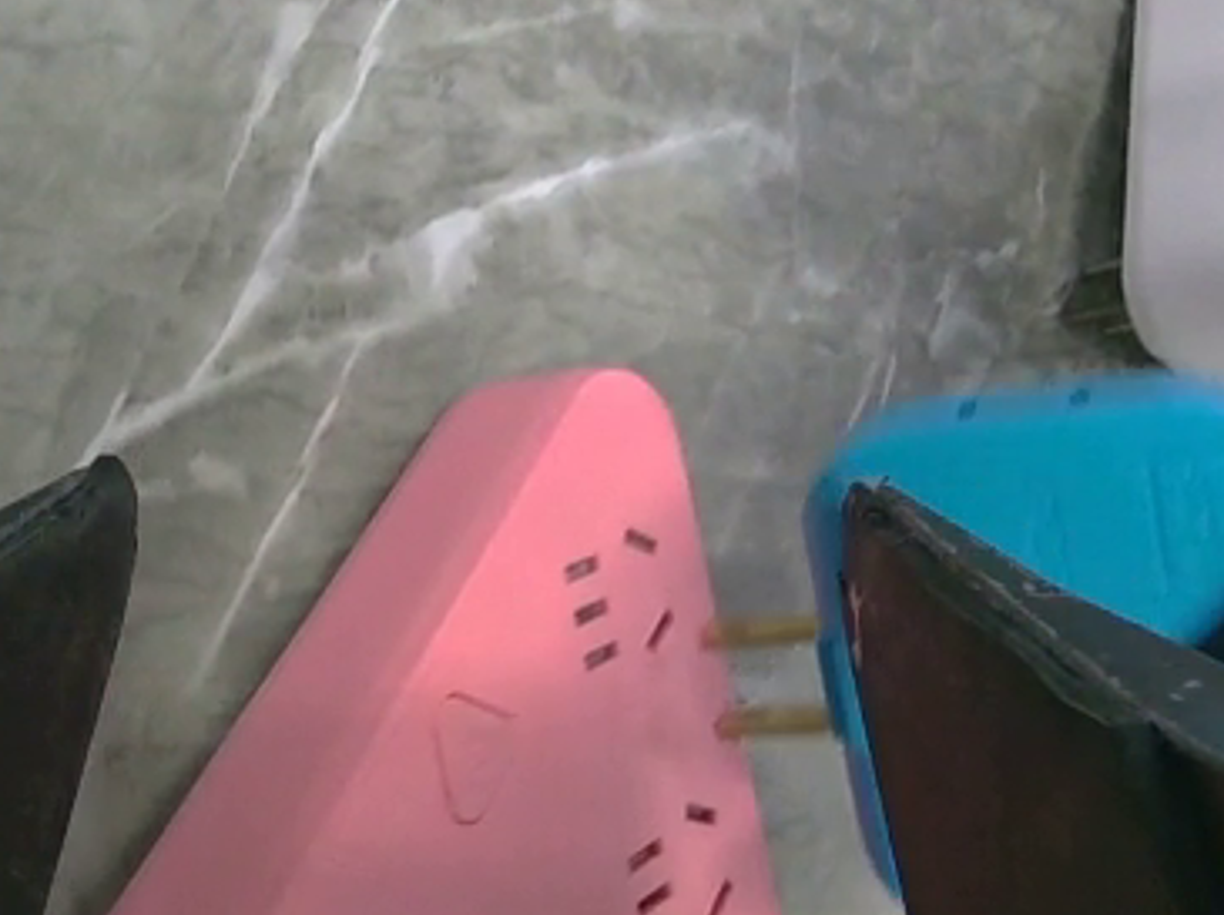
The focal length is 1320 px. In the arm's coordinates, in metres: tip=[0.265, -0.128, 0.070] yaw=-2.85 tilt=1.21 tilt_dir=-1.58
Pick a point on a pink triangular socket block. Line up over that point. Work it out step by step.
Pink triangular socket block: pixel (461, 863)
Spot straight below the gripper: (255, 536)
Offset right in the image ≈ 0.011 m
Offset up in the image ≈ -0.042 m
Image right, in the arm's axes = (cos(yaw), sin(yaw)) = (cos(-2.85), sin(-2.85)) = (-0.958, -0.287)
Image up, in the arm's axes = (-sin(yaw), cos(yaw)) = (0.287, -0.958)
Move = offset right · image right + offset up · image up = 0.011 · (-0.958, -0.287) + (-0.042) · (0.287, -0.958) = (-0.023, 0.037) m
New position = tip + move = (0.265, -0.128) + (-0.023, 0.037) = (0.242, -0.091) m
Length of the move = √((-0.023)² + 0.037²) = 0.044 m
Lined up before moving (within 0.02 m)? 0.044 ≥ 0.02, so no
